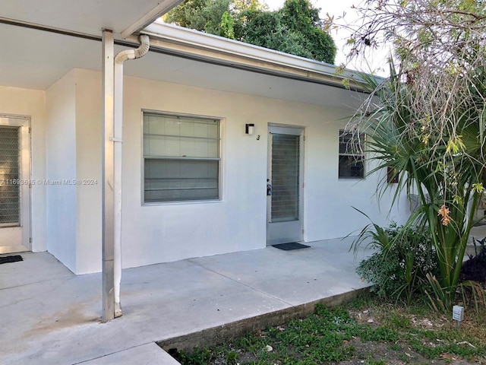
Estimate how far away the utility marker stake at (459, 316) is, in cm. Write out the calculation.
Opposite edges: (458, 305), (458, 328)
True size ≈ 22.1 cm
Size in the image = 328 - 305 = 23 px
Focal length ≈ 380 px
Distance = focal length × true size / size in the image = 380 × 22.1 / 23 = 365.1 cm
